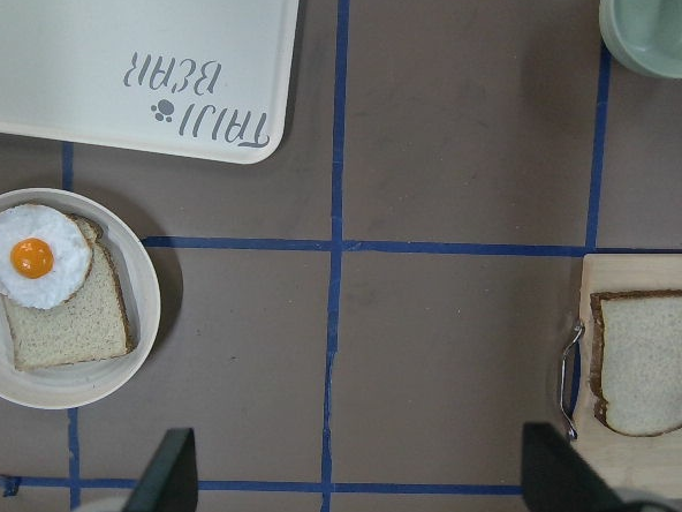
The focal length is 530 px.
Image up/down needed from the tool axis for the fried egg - Up.
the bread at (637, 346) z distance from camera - 49 centimetres.
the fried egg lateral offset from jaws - Left by 25 centimetres.
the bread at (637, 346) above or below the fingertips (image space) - Above.
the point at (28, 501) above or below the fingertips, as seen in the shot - Below.
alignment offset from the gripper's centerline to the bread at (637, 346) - Right by 28 centimetres / down by 7 centimetres.
